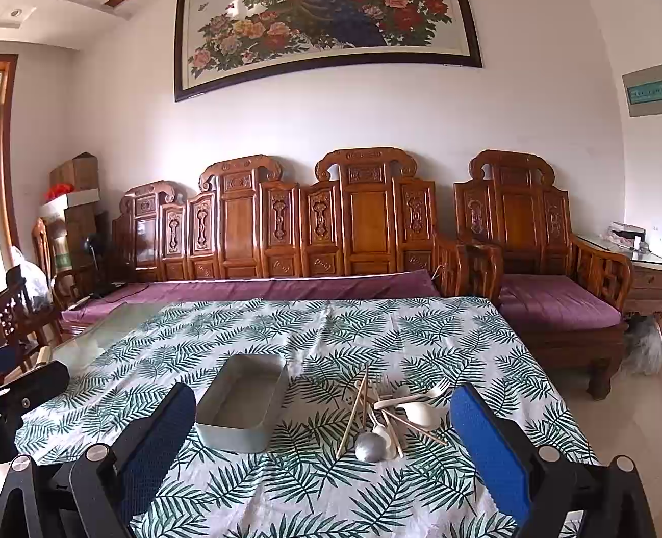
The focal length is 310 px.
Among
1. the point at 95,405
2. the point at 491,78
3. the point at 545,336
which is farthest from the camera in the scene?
the point at 491,78

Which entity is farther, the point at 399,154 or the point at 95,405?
the point at 399,154

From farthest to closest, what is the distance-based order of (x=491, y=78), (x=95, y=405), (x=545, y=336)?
(x=491, y=78)
(x=545, y=336)
(x=95, y=405)

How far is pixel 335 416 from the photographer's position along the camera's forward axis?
47.4 cm

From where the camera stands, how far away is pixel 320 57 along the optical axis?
56.62 inches

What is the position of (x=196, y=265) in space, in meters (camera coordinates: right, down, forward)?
(-0.787, -0.033, 1.732)

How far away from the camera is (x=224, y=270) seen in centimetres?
170.3

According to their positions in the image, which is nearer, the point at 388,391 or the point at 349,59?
the point at 388,391

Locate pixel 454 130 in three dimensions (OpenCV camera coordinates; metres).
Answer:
(0.647, -0.742, 1.452)

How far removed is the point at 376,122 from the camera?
1.513 metres

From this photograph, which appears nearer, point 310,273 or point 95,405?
point 95,405

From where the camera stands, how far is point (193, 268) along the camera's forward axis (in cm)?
173.6

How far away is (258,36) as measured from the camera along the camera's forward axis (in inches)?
56.63

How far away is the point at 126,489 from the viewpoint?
0.182ft

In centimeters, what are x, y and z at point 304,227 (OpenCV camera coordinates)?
(-13.5, -21.5, 161.7)

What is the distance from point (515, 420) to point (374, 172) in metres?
1.355

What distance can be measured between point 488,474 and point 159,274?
2049 mm

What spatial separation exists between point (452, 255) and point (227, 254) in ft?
3.894

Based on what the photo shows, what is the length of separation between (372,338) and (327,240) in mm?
939

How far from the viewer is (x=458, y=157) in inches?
58.50

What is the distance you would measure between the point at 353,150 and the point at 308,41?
0.721 metres

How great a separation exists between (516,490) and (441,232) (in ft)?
5.362

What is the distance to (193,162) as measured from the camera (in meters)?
1.714
